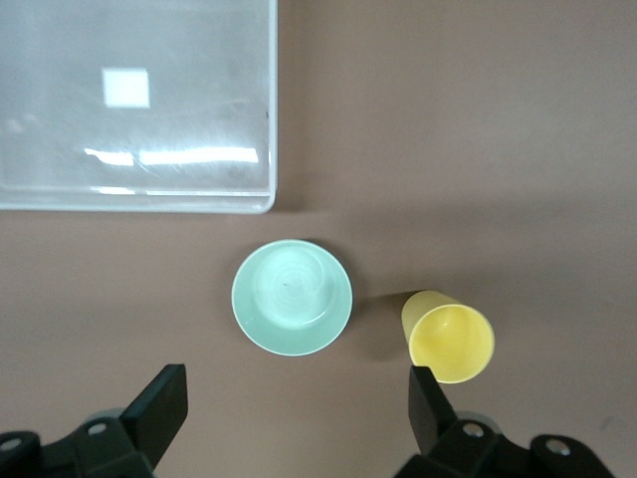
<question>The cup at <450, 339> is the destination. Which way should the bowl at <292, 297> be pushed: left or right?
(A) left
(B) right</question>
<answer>(B) right</answer>
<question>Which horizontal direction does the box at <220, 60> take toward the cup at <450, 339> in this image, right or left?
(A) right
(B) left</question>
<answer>(A) right</answer>
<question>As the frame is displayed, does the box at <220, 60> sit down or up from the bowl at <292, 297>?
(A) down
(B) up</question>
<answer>(B) up</answer>
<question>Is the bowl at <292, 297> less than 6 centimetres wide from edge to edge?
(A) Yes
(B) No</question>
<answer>(B) No</answer>
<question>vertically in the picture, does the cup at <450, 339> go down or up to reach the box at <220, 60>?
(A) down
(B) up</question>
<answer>(B) up</answer>
